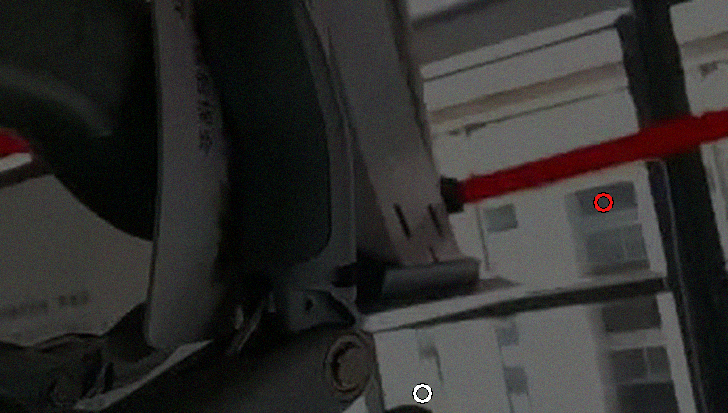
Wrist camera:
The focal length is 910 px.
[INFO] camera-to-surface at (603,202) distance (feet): 12.4
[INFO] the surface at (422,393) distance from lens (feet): 13.5
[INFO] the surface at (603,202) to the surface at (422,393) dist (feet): 3.8
